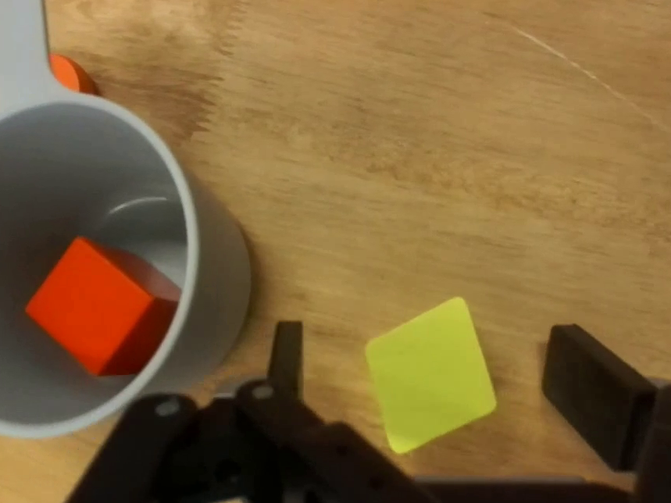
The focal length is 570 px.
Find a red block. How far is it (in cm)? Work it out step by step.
Location: (87, 305)
Edges: (67, 351), (134, 273)
Size in pixels = sqrt((134 - 67)^2 + (351 - 273)^2) = 103 px
Real size ≈ 2.9 cm
Depth = focal length * real size / size in pixels = 570 * 2.9 / 103 = 16.0 cm
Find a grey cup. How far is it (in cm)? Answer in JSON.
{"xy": [218, 273], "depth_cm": 14.6}
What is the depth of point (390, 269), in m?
0.18
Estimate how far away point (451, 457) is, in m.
0.17
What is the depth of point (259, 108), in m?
0.20
